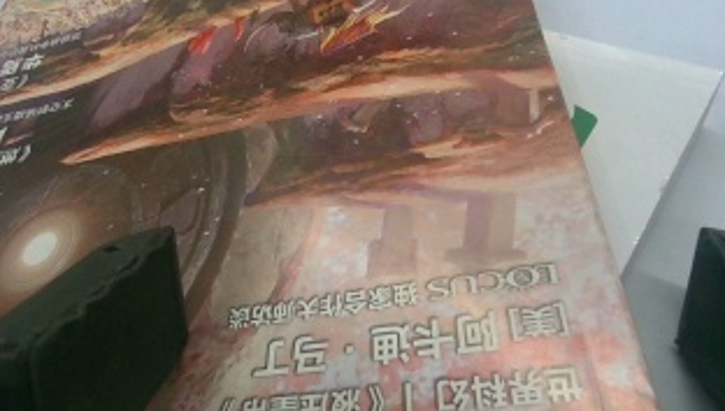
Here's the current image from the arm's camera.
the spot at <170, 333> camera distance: 8.6 cm
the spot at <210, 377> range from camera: 8.9 cm
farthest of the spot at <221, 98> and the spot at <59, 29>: The spot at <59, 29>
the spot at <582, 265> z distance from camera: 8.0 cm
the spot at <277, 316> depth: 9.2 cm
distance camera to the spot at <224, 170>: 11.7 cm
